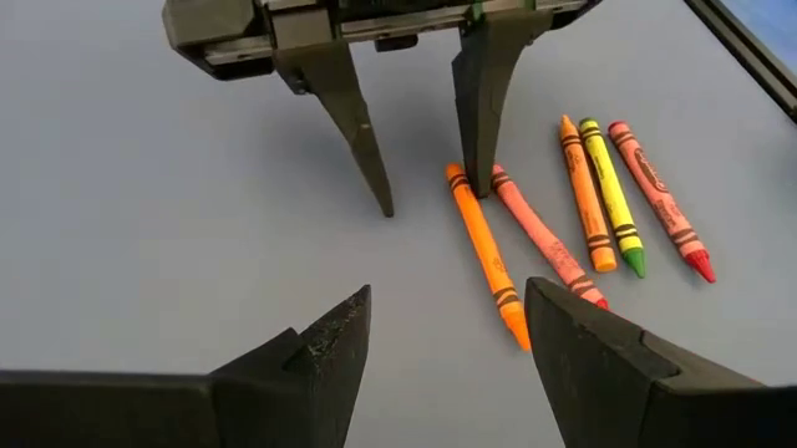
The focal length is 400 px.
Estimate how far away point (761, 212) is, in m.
0.187
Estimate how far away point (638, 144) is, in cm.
19.9
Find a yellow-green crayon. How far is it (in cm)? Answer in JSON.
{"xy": [627, 235], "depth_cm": 17.1}
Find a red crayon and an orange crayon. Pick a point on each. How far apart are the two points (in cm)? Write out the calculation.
Red crayon: pixel (685, 238), depth ≈ 17.0 cm
Orange crayon: pixel (504, 294), depth ≈ 15.8 cm
Offset across the image ≈ 8.3 cm
Depth offset = 17.0 − 15.8 = 1.2 cm
Distance = √(offset across the image² + depth offset²) = √(8.3² + 1.2²) = 8.4 cm
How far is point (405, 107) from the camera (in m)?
0.231
